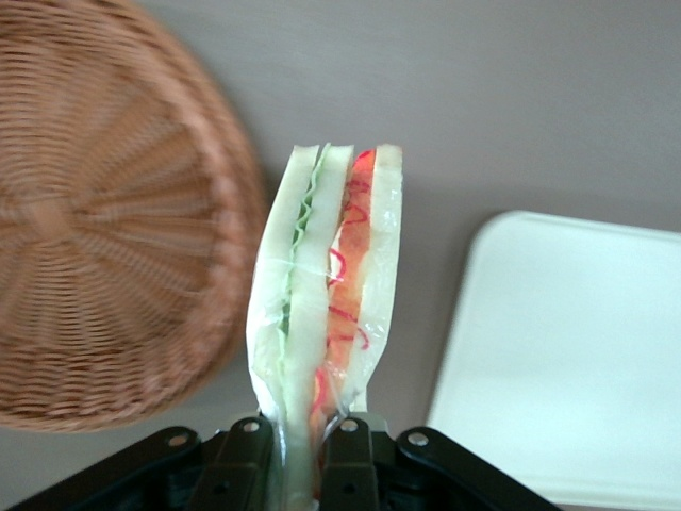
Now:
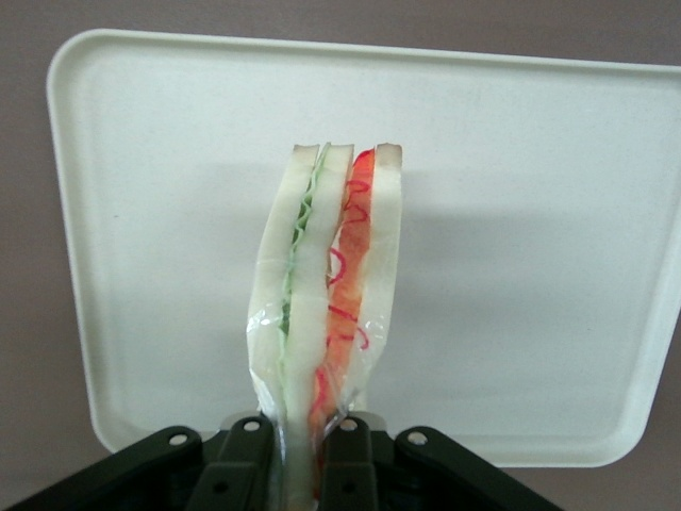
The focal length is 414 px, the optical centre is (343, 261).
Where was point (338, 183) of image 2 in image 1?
moved
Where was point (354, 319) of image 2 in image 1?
moved
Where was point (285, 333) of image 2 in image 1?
moved
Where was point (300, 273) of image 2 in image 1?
moved
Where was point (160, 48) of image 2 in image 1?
[551, 219]
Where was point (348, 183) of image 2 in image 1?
moved
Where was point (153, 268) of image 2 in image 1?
[492, 361]
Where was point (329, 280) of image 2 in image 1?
moved
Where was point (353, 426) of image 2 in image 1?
on the gripper
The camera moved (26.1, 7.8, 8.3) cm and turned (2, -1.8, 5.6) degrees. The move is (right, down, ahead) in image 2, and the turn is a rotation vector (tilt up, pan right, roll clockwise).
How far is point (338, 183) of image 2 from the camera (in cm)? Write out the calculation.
Same point in image 1: it moved, so can't triangulate
Depth ~ 14.4 cm
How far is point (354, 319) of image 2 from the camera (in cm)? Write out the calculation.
Same point in image 1: it moved, so can't triangulate
Depth ~ 12.8 cm
